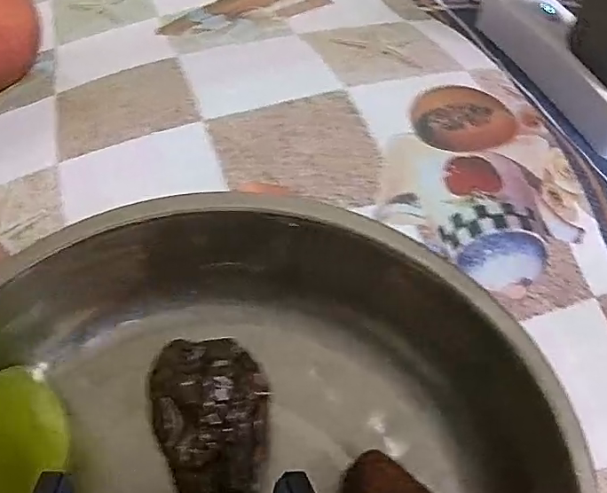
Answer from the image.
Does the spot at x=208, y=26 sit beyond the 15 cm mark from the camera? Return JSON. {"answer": true}
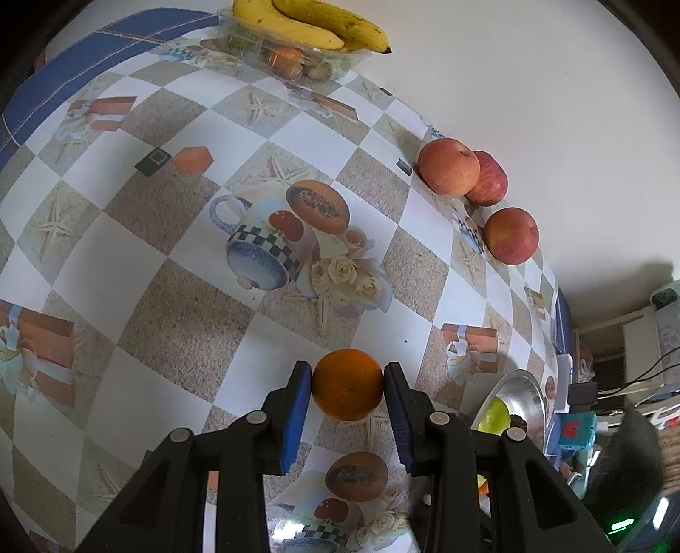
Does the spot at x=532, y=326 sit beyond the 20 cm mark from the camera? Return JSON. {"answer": true}
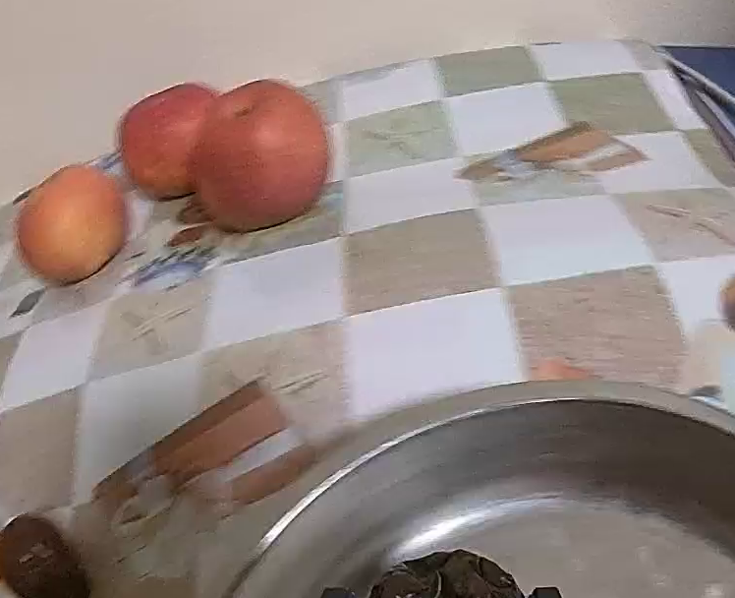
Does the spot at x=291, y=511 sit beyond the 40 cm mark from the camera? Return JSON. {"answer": false}
